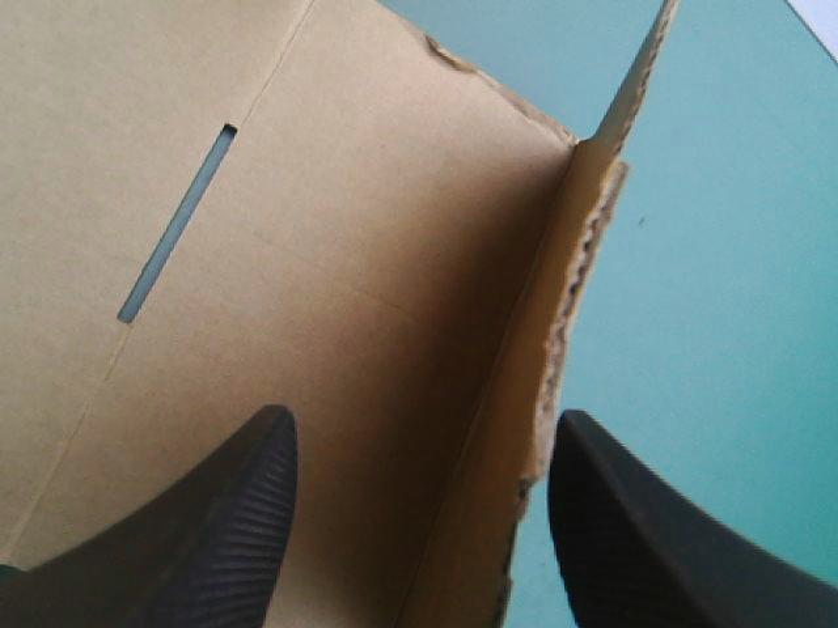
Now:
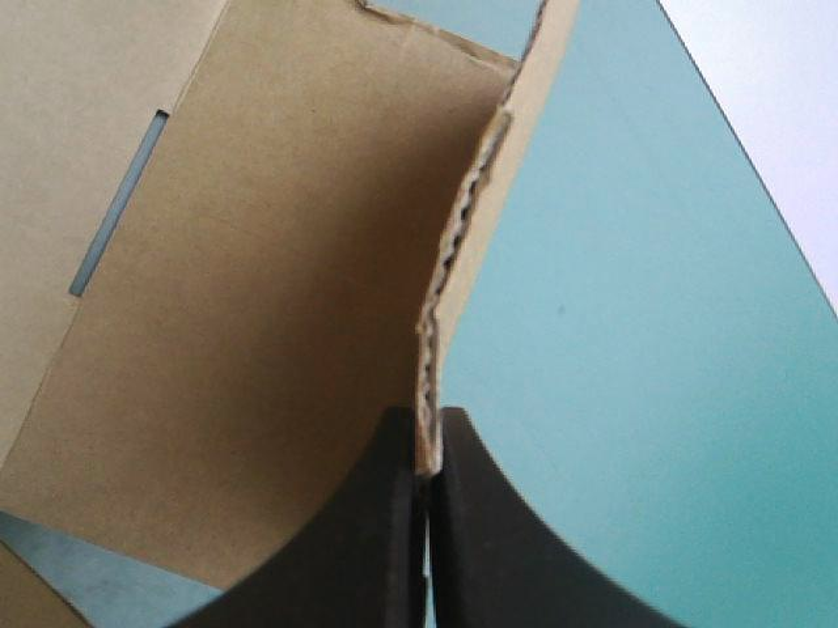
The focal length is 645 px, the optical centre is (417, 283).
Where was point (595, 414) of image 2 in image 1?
[685, 327]
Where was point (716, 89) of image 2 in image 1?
out of view
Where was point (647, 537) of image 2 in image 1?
[771, 463]
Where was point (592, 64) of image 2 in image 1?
out of view
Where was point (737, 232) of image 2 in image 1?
[810, 109]
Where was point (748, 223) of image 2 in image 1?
[819, 98]
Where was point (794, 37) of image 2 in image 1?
out of view
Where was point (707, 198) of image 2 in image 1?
[769, 74]
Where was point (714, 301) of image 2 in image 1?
[798, 188]
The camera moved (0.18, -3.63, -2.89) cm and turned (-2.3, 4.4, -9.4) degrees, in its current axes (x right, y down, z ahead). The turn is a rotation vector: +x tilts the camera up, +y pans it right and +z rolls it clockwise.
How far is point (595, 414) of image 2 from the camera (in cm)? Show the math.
Same point in image 1: (685, 327)
Lens distortion: small
Without the rotation = (685, 327) rotated by (2.3, -4.4, 9.4) degrees = (620, 338)
Disparity in y = 338 - 414 = -76 px
Pixels from centre = 338 - 283 = 55 px
Depth = (focal length · move down - pixels from centre · move ahead) / disparity = (645 · (-3.63) - 55 · (-2.89)) / (-76) = (-2341.35 - (-158.95)) / (-76) = -2182.4 / (-76) = 28.7 cm
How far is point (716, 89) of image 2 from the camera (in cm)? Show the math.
Same point in image 1: out of view, so can't triangulate
Depth ≈ 32.3 cm
